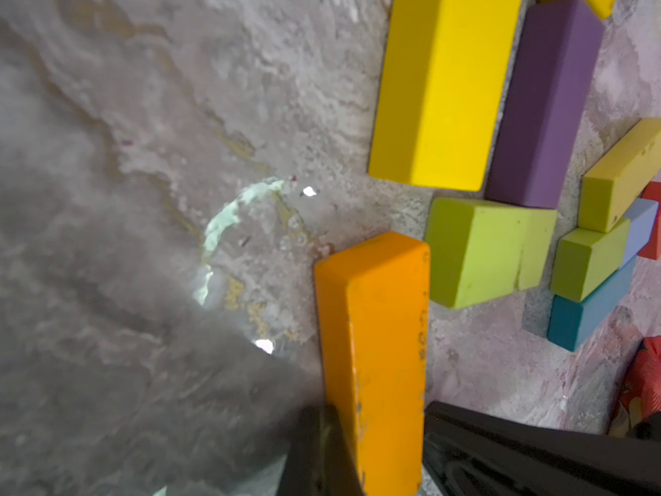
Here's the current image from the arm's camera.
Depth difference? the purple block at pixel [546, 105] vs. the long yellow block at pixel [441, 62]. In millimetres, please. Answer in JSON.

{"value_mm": 37}

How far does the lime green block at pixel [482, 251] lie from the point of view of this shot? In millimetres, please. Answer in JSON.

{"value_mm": 104}

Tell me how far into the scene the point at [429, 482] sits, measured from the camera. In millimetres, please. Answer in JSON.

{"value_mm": 161}

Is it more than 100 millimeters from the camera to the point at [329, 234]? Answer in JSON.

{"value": false}

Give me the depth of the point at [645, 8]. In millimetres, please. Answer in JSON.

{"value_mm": 176}

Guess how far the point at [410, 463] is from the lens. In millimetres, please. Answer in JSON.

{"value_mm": 111}

